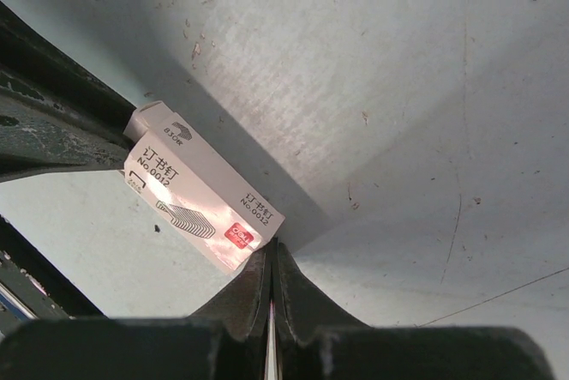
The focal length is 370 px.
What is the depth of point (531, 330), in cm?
12.4
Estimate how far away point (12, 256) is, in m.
0.255
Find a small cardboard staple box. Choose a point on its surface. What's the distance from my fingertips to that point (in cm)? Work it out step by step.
Where the fingertips would meet: pixel (271, 248), depth ~ 14.9 cm
Small cardboard staple box: pixel (182, 177), depth ~ 12.4 cm
Ahead = object depth - fingertip depth = 12.4 - 14.9 = -2.5 cm
Right of the fingertips ~ -2.9 cm
Down from the fingertips ~ -2.6 cm
Straight-line distance = sqrt(ahead**2 + right**2 + down**2) = sqrt((-2.5)**2 + (-2.9)**2 + (-2.6)**2) = 4.6 cm
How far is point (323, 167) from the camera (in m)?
0.125
